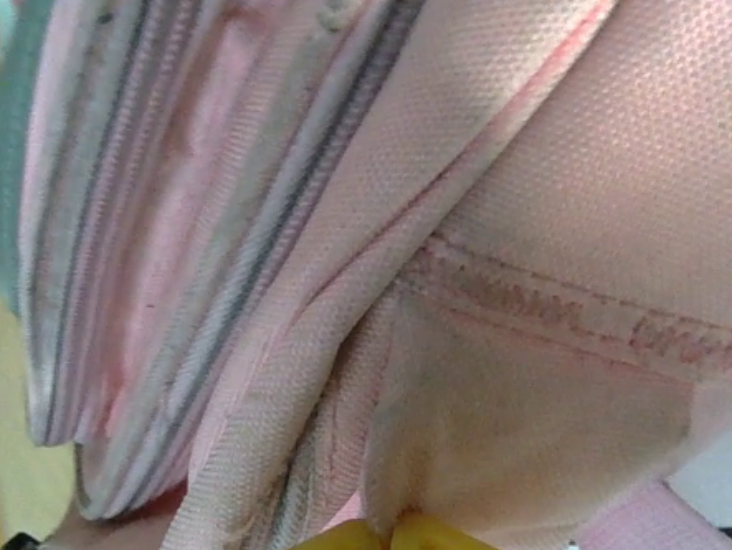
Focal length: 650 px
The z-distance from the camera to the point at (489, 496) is 4 inches.
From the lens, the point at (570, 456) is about 4 inches away.
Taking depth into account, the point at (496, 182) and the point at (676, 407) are 2 inches apart.
